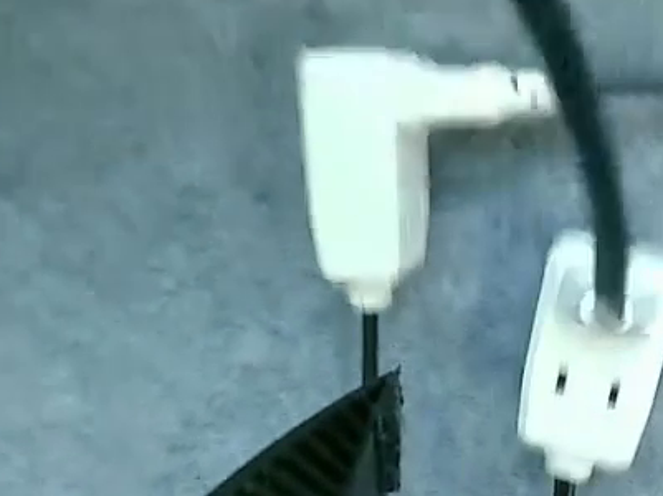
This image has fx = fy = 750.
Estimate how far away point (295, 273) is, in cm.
20.0
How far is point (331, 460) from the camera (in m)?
0.11
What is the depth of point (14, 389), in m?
0.23
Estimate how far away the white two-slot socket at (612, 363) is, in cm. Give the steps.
True span ≈ 3.0 cm
Opposite edges: (528, 346), (660, 374)
Span in the image = √((660 - 528)² + (374 - 346)²) = 135 px
Depth = focal length × true span / span in the image = 750 × 3.0 / 135 = 16.7 cm
